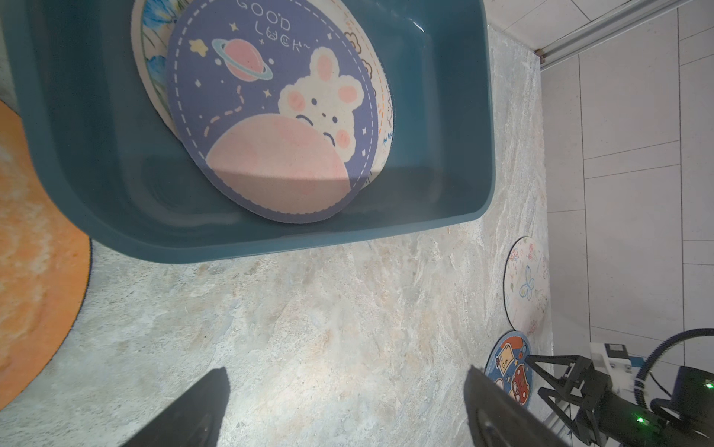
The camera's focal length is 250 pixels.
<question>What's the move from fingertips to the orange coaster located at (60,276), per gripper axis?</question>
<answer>6.6 inches left, 0.0 inches up and 2.2 inches forward</answer>
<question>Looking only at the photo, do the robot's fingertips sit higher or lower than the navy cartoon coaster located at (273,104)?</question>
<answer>lower</answer>
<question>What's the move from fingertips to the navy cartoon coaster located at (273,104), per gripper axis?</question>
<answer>2.4 inches left, 3.2 inches up and 6.3 inches forward</answer>
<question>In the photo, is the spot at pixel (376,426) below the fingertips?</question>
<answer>yes</answer>
